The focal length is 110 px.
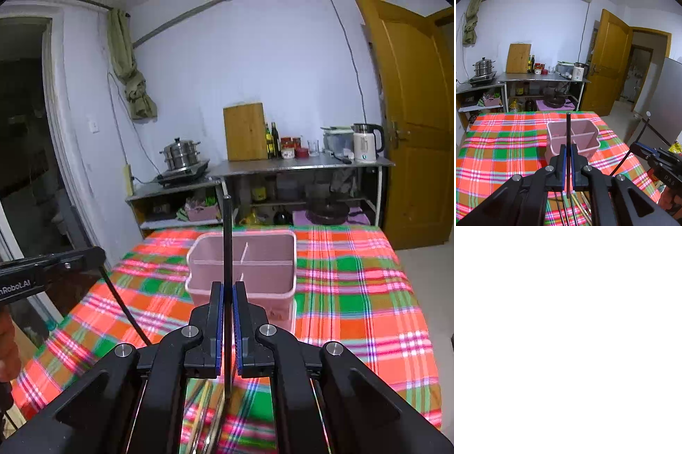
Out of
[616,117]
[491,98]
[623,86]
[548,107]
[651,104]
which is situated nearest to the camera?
[651,104]

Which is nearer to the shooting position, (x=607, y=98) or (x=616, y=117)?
(x=607, y=98)

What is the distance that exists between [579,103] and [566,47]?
3.065ft

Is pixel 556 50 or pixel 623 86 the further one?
pixel 623 86

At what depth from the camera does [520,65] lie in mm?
1290

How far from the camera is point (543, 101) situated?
1.54 m

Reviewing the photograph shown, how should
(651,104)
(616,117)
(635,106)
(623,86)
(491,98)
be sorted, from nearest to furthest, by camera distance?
1. (651,104)
2. (491,98)
3. (616,117)
4. (635,106)
5. (623,86)

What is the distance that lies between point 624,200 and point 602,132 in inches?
19.88

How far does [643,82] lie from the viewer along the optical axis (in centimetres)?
234.1

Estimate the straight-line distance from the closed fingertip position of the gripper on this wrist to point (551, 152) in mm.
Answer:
148

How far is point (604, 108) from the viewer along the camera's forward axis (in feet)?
6.80

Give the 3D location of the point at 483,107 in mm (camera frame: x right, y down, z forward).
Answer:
(-1025, -89, 984)

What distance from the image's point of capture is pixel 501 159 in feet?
0.94

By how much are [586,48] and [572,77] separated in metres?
0.72

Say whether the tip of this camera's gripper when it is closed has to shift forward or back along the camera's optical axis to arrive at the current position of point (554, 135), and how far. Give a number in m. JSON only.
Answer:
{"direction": "forward", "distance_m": 0.198}

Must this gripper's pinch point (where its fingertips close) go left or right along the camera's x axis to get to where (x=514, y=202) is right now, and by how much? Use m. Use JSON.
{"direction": "left", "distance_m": 0.030}

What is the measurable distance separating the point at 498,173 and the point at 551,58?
5.296ft

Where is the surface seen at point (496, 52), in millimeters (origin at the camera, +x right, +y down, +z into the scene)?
(-1015, -873, 1065)

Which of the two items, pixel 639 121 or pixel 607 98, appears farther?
pixel 639 121

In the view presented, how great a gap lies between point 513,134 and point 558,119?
9.71 inches

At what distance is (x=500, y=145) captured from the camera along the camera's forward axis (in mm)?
333

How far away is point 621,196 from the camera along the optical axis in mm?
44

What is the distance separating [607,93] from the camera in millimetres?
1862

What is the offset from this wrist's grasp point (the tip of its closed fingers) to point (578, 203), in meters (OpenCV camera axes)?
(0.029, 0.212, 0.092)

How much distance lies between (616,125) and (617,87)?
758 mm

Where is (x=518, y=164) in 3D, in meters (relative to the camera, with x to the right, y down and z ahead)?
(-0.166, 0.166, 0.293)

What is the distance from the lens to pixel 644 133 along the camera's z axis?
956 millimetres
